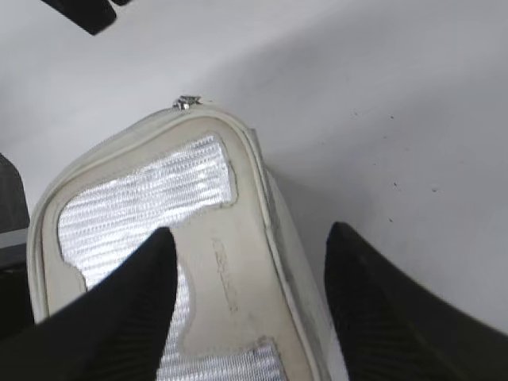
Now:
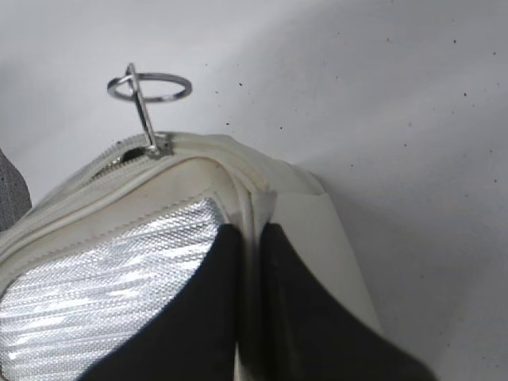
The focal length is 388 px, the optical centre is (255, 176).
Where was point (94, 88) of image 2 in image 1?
[92, 97]
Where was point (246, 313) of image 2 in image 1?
moved
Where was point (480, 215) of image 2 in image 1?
[367, 181]
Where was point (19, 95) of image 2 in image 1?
[19, 101]
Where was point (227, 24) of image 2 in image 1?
[203, 58]
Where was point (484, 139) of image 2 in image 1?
[368, 136]
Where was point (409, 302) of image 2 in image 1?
[326, 239]
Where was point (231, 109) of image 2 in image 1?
hidden
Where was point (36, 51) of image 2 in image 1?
[39, 67]
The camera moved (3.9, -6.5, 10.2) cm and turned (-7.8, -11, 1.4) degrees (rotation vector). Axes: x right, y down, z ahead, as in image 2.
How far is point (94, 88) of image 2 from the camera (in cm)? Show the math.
Same point in image 1: (92, 97)
Lens distortion: small
With the camera's turn undone = (92, 97) rotated by (7.8, 11, -1.4) degrees = (168, 50)
Disparity in x = 168 − 94 = 74 px
Pixels from centre = 168 − 255 = -87 px
Depth = (focal length × move right − pixels from centre × move ahead) / disparity = (388 × 3.9 − (-87) × 10.2) / 74 = (1513.2 − (-887.4)) / 74 = 2400.6 / 74 = 32.4 cm
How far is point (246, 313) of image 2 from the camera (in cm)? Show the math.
Same point in image 1: it moved, so can't triangulate
Depth by eye ≈ 9.8 cm
